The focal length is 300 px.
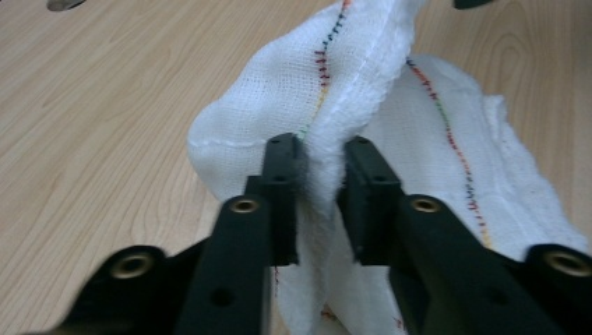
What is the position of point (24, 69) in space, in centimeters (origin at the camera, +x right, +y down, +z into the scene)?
(-23.1, -8.4, 25.5)

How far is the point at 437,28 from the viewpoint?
216 mm

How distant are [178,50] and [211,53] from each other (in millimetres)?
30

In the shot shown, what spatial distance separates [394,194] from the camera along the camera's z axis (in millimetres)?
77

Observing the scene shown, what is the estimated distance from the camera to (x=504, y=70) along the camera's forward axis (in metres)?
0.189

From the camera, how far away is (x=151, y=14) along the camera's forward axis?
273mm

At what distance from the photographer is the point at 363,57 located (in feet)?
0.303

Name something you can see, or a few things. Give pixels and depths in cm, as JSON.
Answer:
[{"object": "cloth", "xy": [335, 91], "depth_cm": 9.6}]

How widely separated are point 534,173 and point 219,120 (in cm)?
15.1

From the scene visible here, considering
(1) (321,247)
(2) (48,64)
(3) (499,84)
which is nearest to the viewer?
(1) (321,247)

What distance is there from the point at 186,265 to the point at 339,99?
64 mm

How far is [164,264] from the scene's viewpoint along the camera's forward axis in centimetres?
6.2

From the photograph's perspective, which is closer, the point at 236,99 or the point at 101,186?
the point at 236,99

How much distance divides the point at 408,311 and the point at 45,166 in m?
0.231

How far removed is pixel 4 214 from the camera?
18.2 centimetres

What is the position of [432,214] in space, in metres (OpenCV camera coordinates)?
(0.032, 0.011, 0.071)

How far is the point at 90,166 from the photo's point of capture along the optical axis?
0.630ft

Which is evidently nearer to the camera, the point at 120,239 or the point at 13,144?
the point at 120,239
